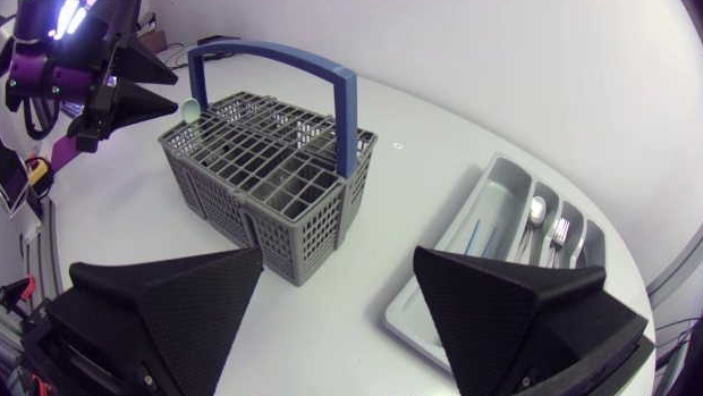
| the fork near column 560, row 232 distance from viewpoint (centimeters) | 33.7 |
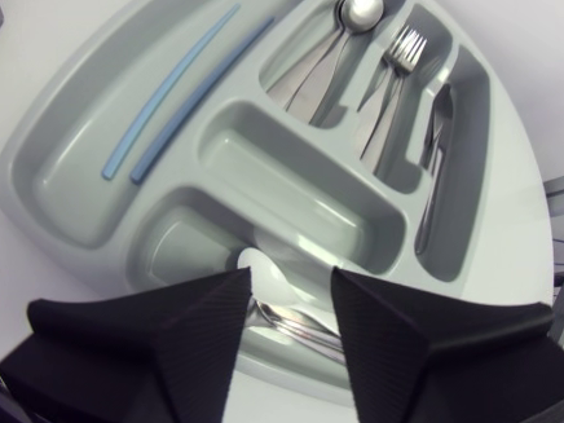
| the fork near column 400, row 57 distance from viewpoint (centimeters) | 24.6 |
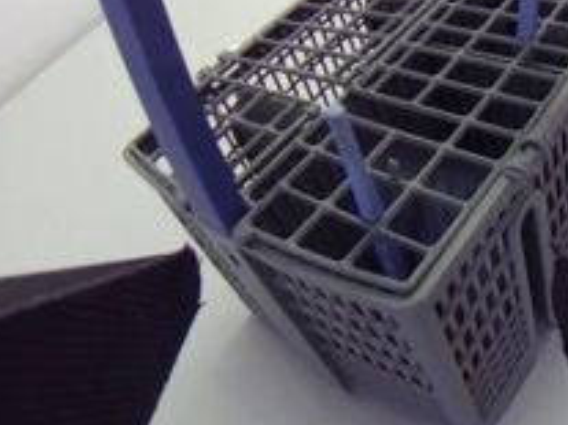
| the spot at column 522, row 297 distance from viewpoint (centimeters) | 20.4 |
